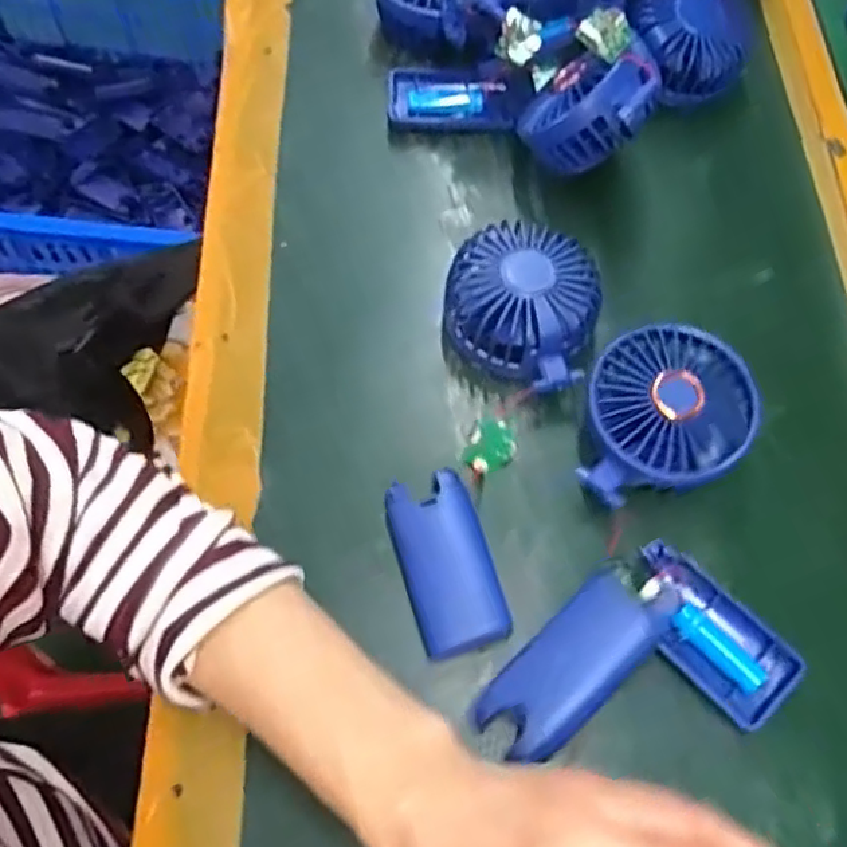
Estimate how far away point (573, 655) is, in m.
0.366
